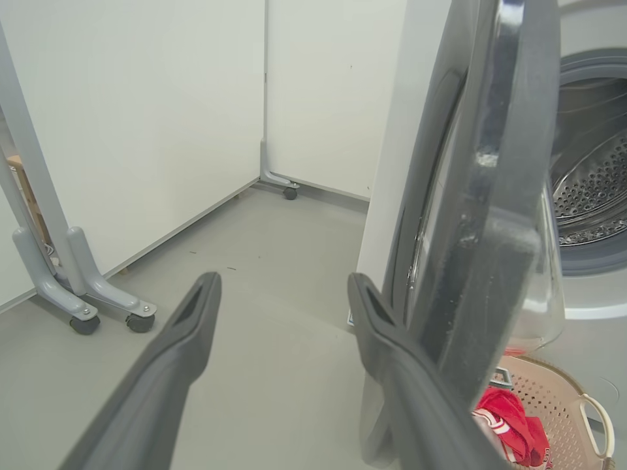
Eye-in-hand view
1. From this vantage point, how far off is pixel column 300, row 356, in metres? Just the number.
0.697
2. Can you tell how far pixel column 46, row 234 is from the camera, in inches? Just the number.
27.4
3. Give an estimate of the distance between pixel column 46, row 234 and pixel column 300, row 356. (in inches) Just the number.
26.2
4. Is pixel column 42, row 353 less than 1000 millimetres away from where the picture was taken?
yes
